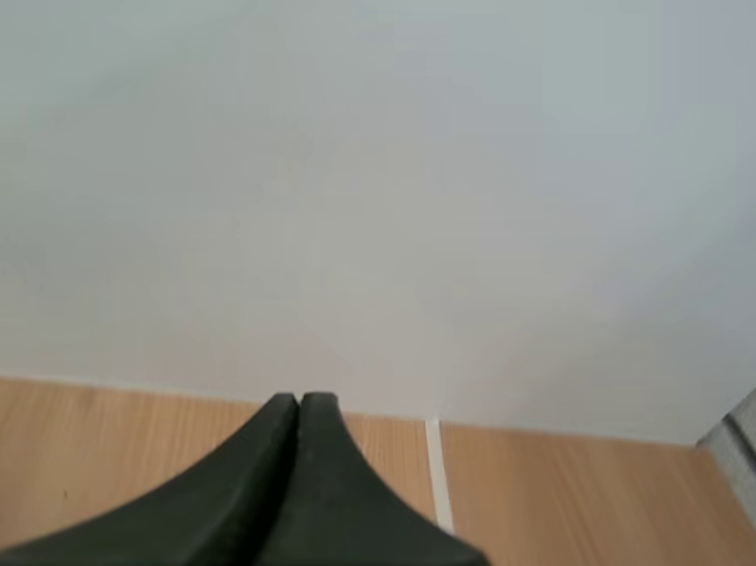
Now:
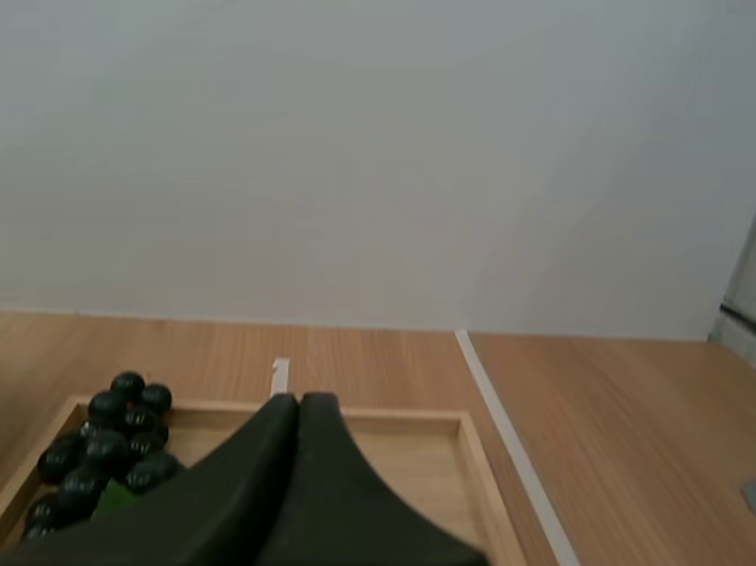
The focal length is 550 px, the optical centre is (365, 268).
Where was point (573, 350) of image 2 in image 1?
[549, 456]
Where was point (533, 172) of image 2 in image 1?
[549, 290]
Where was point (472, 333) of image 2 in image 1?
[444, 424]
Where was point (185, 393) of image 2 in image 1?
hidden
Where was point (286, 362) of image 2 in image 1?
hidden
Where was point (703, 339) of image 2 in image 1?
[692, 444]
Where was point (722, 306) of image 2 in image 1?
[726, 417]
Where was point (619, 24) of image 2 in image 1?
[708, 145]
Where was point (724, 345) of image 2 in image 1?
[711, 453]
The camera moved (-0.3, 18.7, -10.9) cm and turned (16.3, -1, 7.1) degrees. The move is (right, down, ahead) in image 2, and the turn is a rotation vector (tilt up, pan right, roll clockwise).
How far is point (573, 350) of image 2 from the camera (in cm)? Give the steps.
Same point in image 1: (549, 456)
Lens distortion: small
Without the rotation = (549, 456) rotated by (-16.3, 1, -7.1) degrees = (624, 626)
Parallax in y = 626 - 350 = 276 px
Pixels from centre = 626 - 268 = 358 px
Depth = (focal length * move down - pixels from centre * move ahead) / parallax = (550 * 18.7 - 358 * (-10.9)) / 276 = (10285 - (-3902.2)) / 276 = 14187.2 / 276 = 51.4 cm
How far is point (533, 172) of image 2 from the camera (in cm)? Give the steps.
Same point in image 1: (549, 290)
Lens distortion: small
Without the rotation = (549, 290) rotated by (-16.3, 1, -7.1) degrees = (580, 428)
Parallax in y = 428 - 172 = 256 px
Pixels from centre = 428 - 268 = 160 px
Depth = (focal length * move down - pixels from centre * move ahead) / parallax = (550 * 18.7 - 160 * (-10.9)) / 256 = (10285 - (-1744)) / 256 = 12029 / 256 = 47.0 cm
